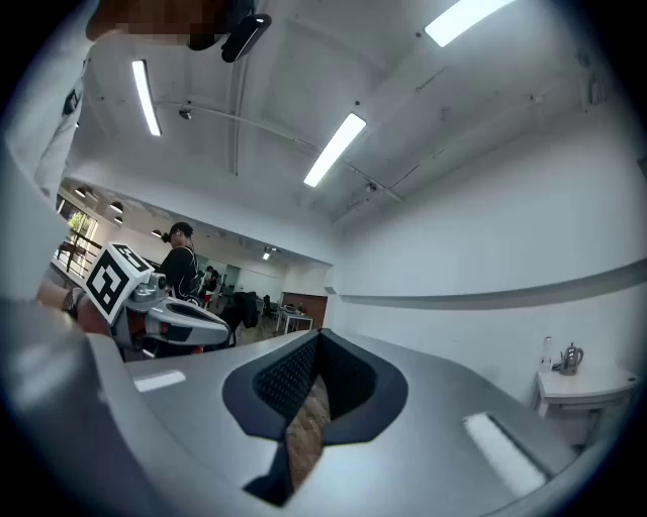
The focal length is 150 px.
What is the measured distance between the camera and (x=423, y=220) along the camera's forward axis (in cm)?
190.5

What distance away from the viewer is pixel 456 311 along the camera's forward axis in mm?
1323

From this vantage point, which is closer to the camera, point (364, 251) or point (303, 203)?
point (364, 251)

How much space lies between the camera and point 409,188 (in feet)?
6.910

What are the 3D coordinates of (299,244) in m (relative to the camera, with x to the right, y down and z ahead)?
(-0.491, -0.241, 3.263)

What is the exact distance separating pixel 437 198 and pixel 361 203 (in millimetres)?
1271

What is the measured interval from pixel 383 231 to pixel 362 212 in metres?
0.722

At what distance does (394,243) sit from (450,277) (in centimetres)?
103.4

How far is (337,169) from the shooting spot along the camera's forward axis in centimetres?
233.7

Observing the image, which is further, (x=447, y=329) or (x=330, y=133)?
(x=330, y=133)

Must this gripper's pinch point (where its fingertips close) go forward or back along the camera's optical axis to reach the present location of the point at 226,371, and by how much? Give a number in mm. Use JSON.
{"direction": "back", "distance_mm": 59}

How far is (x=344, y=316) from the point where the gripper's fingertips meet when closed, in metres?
3.313

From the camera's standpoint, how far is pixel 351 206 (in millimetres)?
2968

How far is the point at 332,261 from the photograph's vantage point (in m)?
3.561

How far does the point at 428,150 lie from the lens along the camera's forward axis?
1520 millimetres

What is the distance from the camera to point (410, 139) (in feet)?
5.039

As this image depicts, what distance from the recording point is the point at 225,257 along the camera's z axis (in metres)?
5.099

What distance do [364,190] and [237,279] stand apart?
5.039 metres

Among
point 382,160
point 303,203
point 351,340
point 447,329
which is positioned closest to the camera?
point 351,340

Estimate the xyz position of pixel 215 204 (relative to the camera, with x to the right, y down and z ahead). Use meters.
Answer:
(-2.130, -1.032, 2.597)

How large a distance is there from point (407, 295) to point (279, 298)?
4870 millimetres

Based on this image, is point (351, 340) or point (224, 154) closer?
point (351, 340)

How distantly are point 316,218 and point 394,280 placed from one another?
2.275 meters

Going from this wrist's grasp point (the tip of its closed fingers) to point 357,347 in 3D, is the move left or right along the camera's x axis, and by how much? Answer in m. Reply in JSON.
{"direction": "right", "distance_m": 0.028}

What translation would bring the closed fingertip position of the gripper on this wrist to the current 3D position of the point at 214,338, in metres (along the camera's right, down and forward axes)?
(-0.125, 0.049, 0.044)

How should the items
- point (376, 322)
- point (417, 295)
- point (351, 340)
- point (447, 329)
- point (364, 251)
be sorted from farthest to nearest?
point (364, 251)
point (376, 322)
point (417, 295)
point (447, 329)
point (351, 340)

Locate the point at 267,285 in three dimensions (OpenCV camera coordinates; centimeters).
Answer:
(-211.9, 113.2, 561.6)
